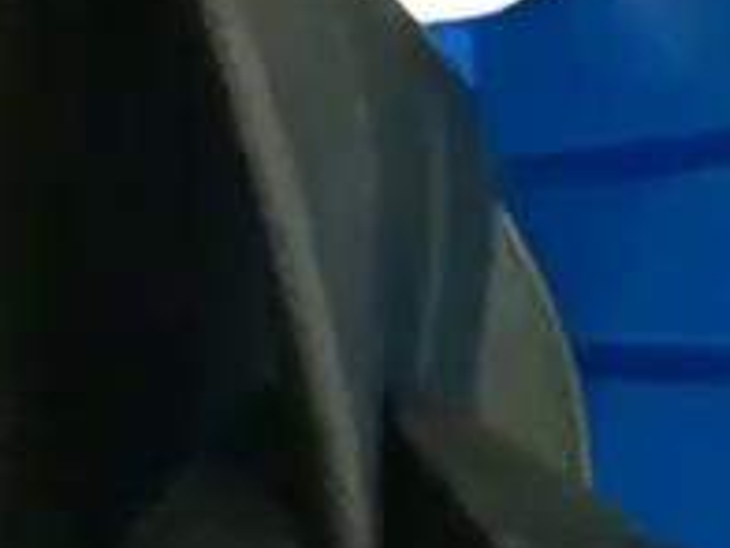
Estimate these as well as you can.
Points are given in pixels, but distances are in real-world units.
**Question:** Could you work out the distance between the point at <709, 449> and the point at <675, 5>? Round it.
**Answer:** Roughly 6 cm.

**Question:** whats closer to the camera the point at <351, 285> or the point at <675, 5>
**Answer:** The point at <351, 285>.

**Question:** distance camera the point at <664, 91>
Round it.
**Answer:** Roughly 17 cm.

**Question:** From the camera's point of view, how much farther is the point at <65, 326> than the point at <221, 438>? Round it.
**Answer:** Roughly 3 cm.

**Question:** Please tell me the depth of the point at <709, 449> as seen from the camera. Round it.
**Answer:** Roughly 17 cm.

